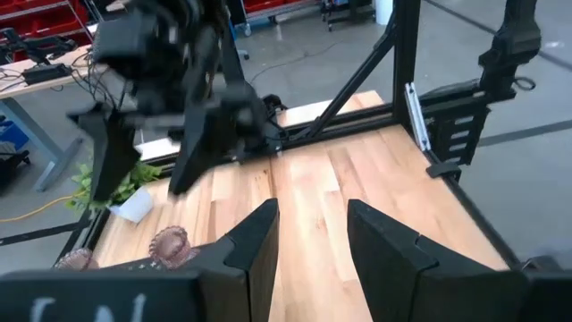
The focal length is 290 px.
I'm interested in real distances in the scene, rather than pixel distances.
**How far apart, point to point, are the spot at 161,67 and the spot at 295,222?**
around 0.38 m

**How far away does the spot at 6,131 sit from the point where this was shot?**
around 2.52 m

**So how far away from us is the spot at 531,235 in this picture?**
around 1.24 m

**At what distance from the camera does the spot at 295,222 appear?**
around 0.55 m

